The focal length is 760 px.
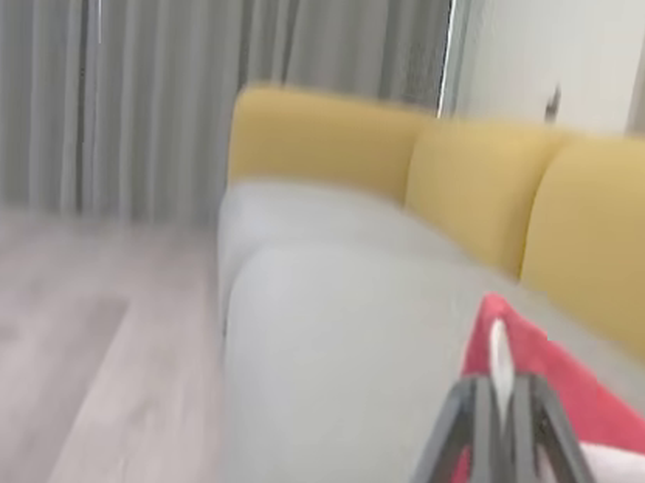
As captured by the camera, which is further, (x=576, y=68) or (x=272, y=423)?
(x=576, y=68)

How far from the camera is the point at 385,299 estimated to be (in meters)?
1.133

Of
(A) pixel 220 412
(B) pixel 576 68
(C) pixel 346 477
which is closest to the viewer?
(C) pixel 346 477

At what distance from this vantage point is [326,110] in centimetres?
288.6

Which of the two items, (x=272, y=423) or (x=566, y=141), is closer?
(x=272, y=423)

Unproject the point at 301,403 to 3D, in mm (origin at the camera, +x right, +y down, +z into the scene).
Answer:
(-20, 163, 770)

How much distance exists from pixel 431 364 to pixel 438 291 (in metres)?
0.395

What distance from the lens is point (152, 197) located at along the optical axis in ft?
12.296

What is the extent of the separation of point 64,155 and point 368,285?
2.752 metres

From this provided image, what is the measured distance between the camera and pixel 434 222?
2.370 metres

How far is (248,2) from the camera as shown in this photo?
3.657m

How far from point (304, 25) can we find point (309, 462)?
326.0cm

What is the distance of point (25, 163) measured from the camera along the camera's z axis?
3.677m

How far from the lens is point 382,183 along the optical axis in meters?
2.876

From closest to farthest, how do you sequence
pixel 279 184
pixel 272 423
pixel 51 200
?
1. pixel 272 423
2. pixel 279 184
3. pixel 51 200

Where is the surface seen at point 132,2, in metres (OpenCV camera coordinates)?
(-0.775, -1.007, 3.613)

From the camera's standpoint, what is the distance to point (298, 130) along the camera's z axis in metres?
2.886

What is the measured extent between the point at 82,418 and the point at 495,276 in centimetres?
82.9

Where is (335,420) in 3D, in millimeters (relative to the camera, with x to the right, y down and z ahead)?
(12, 169, 719)

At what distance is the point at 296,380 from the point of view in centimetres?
83.4

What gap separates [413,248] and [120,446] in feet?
2.342

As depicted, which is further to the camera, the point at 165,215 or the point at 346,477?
the point at 165,215

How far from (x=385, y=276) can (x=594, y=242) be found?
0.401 m
